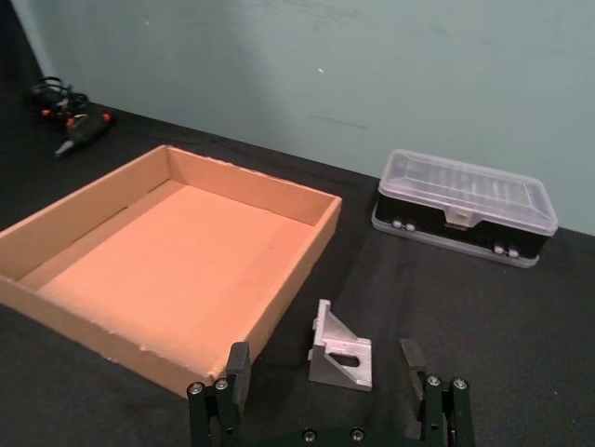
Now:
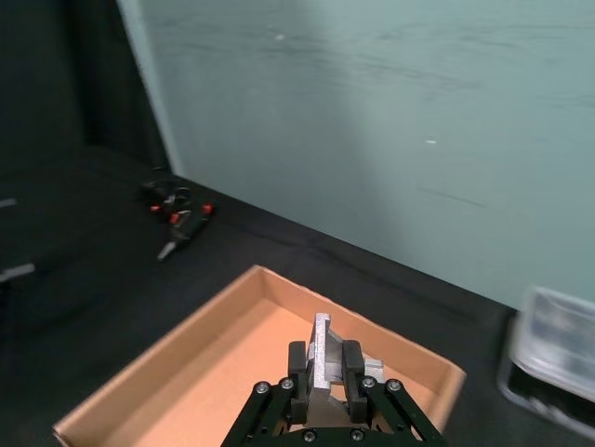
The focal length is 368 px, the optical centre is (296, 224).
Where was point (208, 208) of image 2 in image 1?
[106, 116]
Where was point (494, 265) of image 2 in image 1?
hidden
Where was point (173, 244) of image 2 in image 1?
[71, 142]
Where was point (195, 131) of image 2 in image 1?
[83, 72]
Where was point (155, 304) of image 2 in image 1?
[57, 189]
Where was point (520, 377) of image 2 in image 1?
[383, 205]
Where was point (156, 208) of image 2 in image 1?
[48, 112]
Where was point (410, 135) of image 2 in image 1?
[301, 65]
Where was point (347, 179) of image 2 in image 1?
[246, 113]
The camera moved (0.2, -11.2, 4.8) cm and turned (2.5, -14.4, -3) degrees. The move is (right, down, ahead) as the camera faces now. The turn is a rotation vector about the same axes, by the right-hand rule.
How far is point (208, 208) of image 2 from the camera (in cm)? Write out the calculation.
Match in image 1: (106, 116)
Lens distortion: small
Corrected for the turn = (106, 116) rotated by (-2.5, 14.4, 3) degrees = (218, 135)
Shift in y = 135 - 208 = -73 px
Pixels from centre = 135 - 224 = -89 px
Depth = (focal length × move down - pixels from centre × move ahead) / shift = (368 × (-11.2) - (-89) × 4.8) / (-73) = (-4121.6 - (-427.2)) / (-73) = -3694.4 / (-73) = 50.6 cm
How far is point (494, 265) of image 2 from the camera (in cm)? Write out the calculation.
Match in image 1: hidden, so can't triangulate
Estimated depth ≈ 64.0 cm
